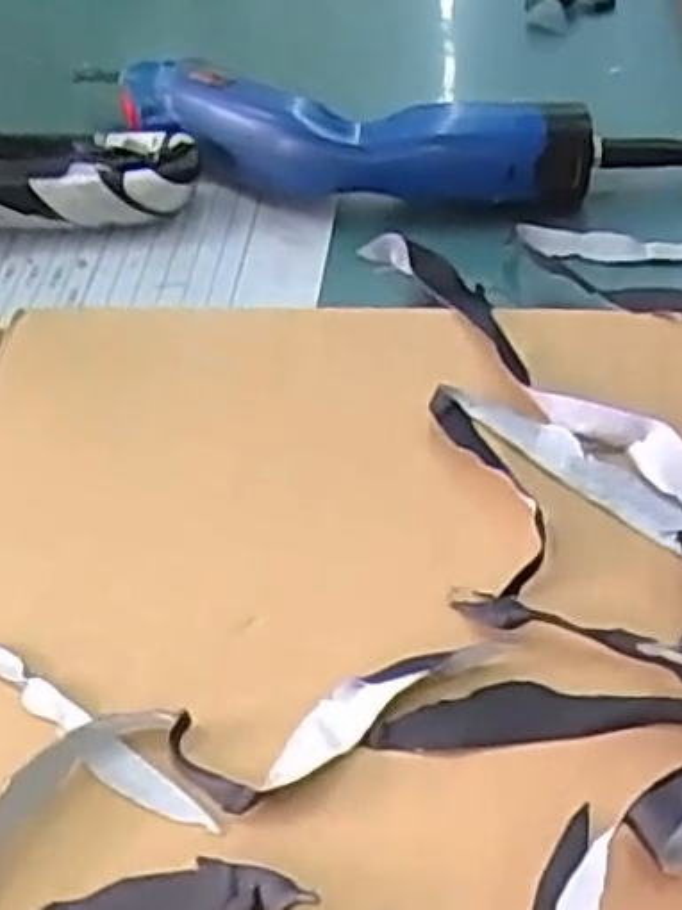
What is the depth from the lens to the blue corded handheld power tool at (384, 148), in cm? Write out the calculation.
Edges: (123, 113), (594, 165)
Real size parallel to the image plane: about 21.3 cm
Apparent size = sqrt((594 - 123)^2 + (165 - 113)^2) = 474 px
Focal length: about 1120 px
Distance from the camera = focal length * real size / apparent size = 1120 * 21.3 / 474 = 50.3 cm
